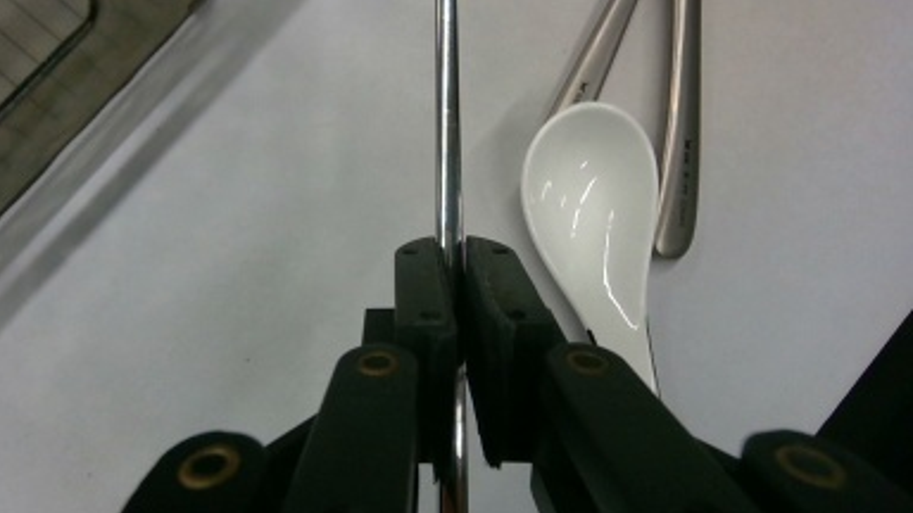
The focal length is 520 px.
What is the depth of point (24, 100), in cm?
13.7
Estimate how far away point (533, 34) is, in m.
0.177
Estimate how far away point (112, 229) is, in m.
0.166
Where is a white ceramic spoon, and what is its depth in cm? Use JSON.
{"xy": [588, 179], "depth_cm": 15.8}
